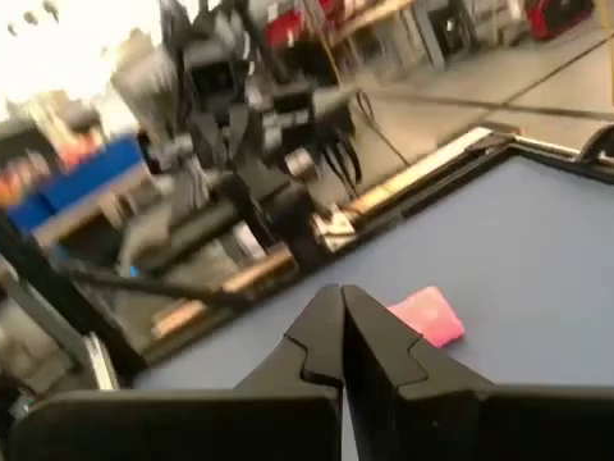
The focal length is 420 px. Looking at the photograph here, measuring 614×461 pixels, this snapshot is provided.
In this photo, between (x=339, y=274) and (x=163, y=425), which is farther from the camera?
(x=339, y=274)

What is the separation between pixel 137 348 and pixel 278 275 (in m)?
0.265

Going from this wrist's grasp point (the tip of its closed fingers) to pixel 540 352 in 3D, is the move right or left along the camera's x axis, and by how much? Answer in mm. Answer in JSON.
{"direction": "right", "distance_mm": 221}

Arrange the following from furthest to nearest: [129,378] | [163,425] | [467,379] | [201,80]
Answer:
[129,378] → [201,80] → [467,379] → [163,425]

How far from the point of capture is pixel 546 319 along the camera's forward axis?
1.422 feet

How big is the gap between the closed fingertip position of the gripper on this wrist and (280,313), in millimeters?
532

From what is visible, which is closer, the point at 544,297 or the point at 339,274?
the point at 544,297

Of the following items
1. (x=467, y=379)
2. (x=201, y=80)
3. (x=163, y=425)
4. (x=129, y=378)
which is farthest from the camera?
(x=129, y=378)

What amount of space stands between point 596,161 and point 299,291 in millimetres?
455

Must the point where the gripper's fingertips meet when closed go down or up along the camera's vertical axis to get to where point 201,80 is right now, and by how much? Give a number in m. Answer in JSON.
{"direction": "up", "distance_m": 0.186}

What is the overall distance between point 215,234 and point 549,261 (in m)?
0.681

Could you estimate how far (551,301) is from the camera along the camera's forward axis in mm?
448

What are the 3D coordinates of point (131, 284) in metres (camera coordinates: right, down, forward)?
(-0.261, 0.081, 0.605)

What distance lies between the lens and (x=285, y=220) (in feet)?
2.170

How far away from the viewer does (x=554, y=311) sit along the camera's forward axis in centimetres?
43.7

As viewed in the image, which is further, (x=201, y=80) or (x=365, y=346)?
(x=201, y=80)

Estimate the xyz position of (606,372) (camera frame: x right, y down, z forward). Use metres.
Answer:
(0.264, 0.125, 0.368)

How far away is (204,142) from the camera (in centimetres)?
44.6

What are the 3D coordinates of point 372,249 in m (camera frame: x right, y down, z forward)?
(0.106, 0.030, 0.675)

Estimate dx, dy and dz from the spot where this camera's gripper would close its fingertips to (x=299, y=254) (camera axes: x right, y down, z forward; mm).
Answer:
(-20, 20, 571)

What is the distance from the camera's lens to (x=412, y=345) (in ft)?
0.234

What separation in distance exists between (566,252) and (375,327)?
50.9cm

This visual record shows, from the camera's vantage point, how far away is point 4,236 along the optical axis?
0.503 m

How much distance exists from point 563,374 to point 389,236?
34.2 cm

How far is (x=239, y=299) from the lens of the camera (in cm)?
66.6

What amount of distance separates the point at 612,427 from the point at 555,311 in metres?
0.469

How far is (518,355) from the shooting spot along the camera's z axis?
415mm
